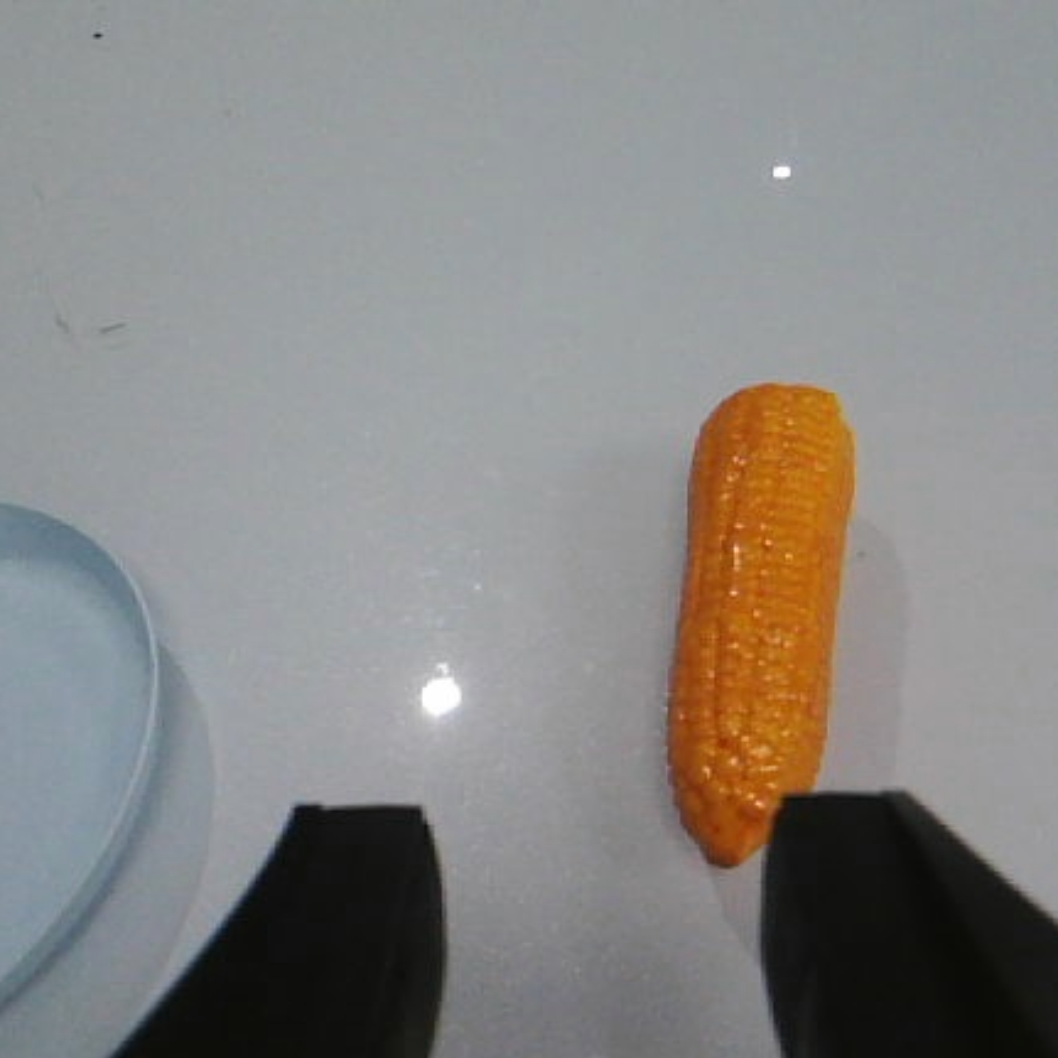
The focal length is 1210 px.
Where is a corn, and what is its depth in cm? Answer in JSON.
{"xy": [774, 447], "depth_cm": 31.8}
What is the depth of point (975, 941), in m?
0.087
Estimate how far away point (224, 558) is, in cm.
38.1
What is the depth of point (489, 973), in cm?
29.2
